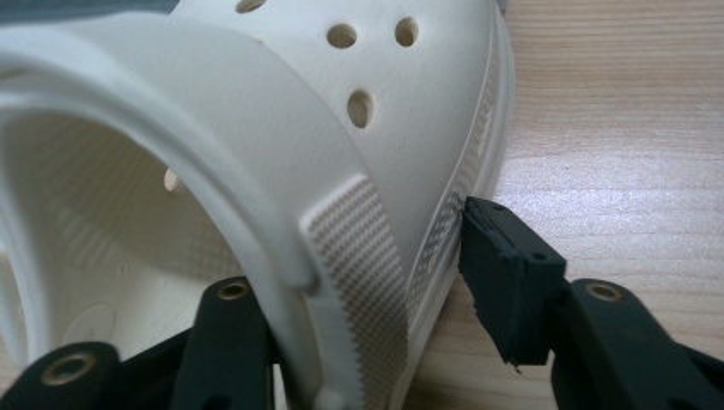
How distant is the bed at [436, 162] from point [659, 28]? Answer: not in view
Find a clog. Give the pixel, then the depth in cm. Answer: [256, 128], 5.2 cm
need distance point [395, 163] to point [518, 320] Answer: approximately 4.1 cm
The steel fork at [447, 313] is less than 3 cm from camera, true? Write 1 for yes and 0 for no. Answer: no steel fork visible
